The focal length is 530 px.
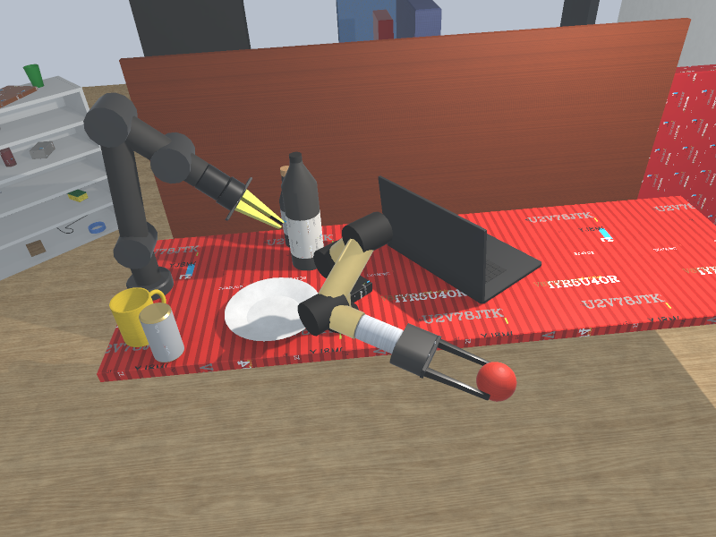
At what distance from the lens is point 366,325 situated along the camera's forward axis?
3.011 ft

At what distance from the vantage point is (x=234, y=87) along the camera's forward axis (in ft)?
5.041

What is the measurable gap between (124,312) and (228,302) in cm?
23.5

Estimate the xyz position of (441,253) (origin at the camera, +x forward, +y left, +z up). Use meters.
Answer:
(1.294, -0.203, 0.036)

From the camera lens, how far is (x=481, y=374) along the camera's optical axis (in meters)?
0.868

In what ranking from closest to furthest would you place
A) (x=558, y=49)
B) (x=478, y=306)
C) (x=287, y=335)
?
(x=287, y=335), (x=478, y=306), (x=558, y=49)

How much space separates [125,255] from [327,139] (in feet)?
2.309

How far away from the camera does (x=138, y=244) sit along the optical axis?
124.7 cm

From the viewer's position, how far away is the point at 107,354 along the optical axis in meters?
1.195

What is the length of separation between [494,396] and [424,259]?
22.20 inches

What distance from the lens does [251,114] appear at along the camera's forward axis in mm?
1587

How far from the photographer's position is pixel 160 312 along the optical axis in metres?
1.114

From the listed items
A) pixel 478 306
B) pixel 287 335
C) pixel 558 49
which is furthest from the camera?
pixel 558 49

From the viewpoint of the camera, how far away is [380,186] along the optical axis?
4.459ft

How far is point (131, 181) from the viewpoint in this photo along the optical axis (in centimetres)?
117.6

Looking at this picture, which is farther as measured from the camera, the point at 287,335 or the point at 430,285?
the point at 430,285

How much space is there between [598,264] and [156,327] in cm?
107.7

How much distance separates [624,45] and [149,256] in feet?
4.737

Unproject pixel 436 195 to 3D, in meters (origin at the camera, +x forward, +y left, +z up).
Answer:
(1.805, -0.265, 0.246)

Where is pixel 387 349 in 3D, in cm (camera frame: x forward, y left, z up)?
(91.1, -5.1, -13.8)

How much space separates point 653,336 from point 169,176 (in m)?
1.998

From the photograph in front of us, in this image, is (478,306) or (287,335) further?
(478,306)
